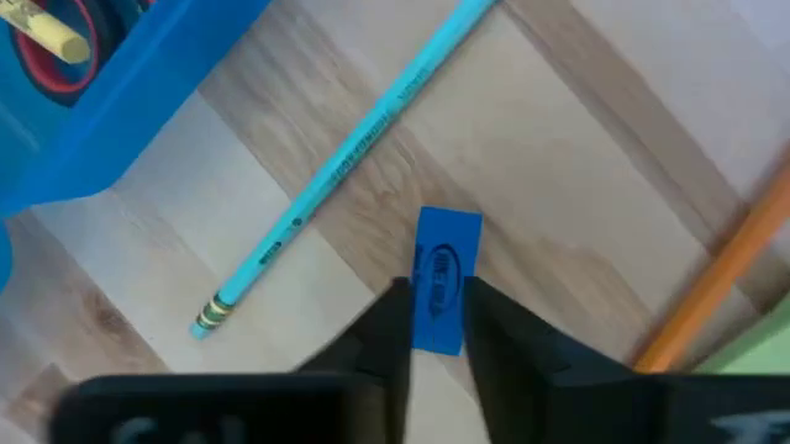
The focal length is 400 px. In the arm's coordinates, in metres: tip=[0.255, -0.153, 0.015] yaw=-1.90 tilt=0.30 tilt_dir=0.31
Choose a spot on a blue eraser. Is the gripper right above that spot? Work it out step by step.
Blue eraser: pixel (441, 280)
Going straight down, the gripper lands at: (440, 281)
Gap right in the image ≈ 0.000 m
Gap up in the image ≈ 0.000 m
Image right, in the arm's axes = (cos(yaw), sin(yaw)) = (cos(-1.90), sin(-1.90)) = (-0.323, -0.946)
Image up, in the arm's axes = (-sin(yaw), cos(yaw)) = (0.946, -0.323)
Move = gap right × image right + gap up × image up = 0.000 × (-0.323, -0.946) + 0.000 × (0.946, -0.323) = (0.000, 0.000) m
Target = tip + move = (0.255, -0.153) + (0.000, 0.000) = (0.255, -0.153) m
Distance to move = √(0.000² + 0.000²) = 0.000 m
Lined up (within 0.02 m)? 0.000 < 0.02, so yes
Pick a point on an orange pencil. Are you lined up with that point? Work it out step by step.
Orange pencil: pixel (725, 270)
Going straight down, the gripper lands at: (440, 281)
Gap right in the image ≈ 0.084 m
Gap up in the image ≈ 0.004 m
Image right, in the arm's axes = (cos(yaw), sin(yaw)) = (cos(-1.90), sin(-1.90)) = (-0.323, -0.946)
Image up, in the arm's axes = (-sin(yaw), cos(yaw)) = (0.946, -0.323)
Move = gap right × image right + gap up × image up = 0.084 × (-0.323, -0.946) + 0.004 × (0.946, -0.323) = (-0.023, -0.081) m
Target = tip + move = (0.255, -0.153) + (-0.023, -0.081) = (0.232, -0.234) m
Distance to move = √((-0.023)² + (-0.081)²) = 0.084 m
Lined up (within 0.02 m)? 0.084 ≥ 0.02, so no
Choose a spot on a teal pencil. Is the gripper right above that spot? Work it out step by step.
Teal pencil: pixel (346, 165)
Going straight down, the gripper lands at: (440, 281)
Gap right in the image ≈ -0.033 m
Gap up in the image ≈ 0.036 m
Image right, in the arm's axes = (cos(yaw), sin(yaw)) = (cos(-1.90), sin(-1.90)) = (-0.323, -0.946)
Image up, in the arm's axes = (-sin(yaw), cos(yaw)) = (0.946, -0.323)
Move = gap right × image right + gap up × image up = -0.033 × (-0.323, -0.946) + 0.036 × (0.946, -0.323) = (0.045, 0.020) m
Target = tip + move = (0.255, -0.153) + (0.045, 0.020) = (0.300, -0.133) m
Distance to move = √(0.045² + 0.020²) = 0.049 m
Lined up (within 0.02 m)? 0.049 ≥ 0.02, so no
